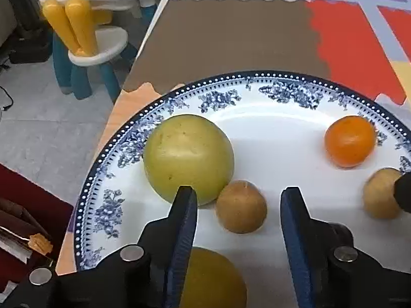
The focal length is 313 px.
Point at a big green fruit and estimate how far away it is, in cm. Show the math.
Location: (189, 157)
Endpoints: (143, 154), (233, 164)
Size in the image = sqrt((233 - 143)**2 + (164 - 154)**2) = 91 px
Actual size ~ 4.6 cm
Distance from the camera = focal length * actual size / size in the image = 313 * 4.6 / 91 = 15.8 cm
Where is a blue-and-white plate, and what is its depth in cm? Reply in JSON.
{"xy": [120, 177], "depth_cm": 17.0}
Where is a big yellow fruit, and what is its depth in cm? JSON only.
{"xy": [212, 305], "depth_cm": 9.6}
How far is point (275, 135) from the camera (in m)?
0.202
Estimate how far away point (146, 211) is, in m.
0.162
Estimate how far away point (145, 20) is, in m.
1.094
